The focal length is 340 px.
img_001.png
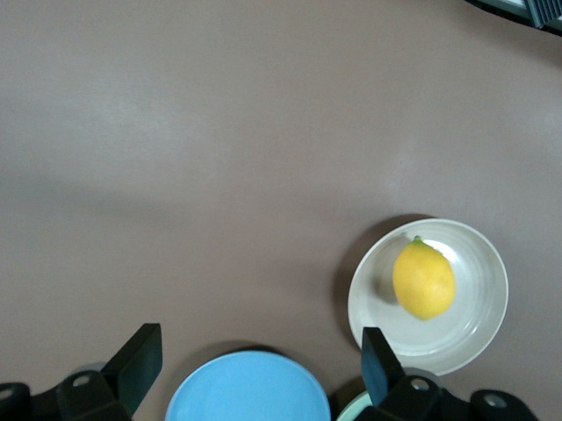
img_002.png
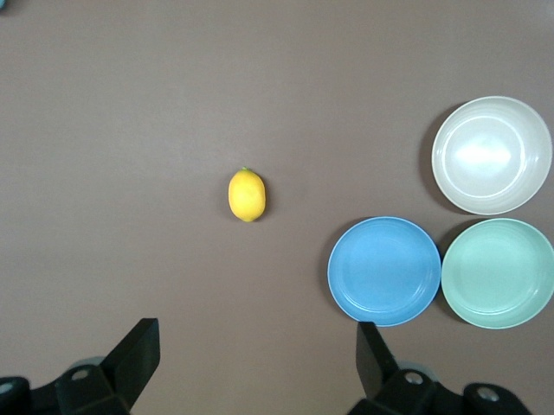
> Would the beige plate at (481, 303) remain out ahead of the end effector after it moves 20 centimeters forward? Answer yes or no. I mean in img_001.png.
Yes.
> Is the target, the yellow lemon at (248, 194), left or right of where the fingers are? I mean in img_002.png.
Left.
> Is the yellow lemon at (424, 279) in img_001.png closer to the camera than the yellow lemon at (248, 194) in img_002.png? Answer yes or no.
Yes.
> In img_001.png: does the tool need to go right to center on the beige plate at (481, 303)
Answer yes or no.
Yes.
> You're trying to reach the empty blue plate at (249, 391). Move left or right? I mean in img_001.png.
Left.
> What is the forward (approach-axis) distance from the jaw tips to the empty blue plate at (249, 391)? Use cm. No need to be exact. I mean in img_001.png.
24 centimeters.
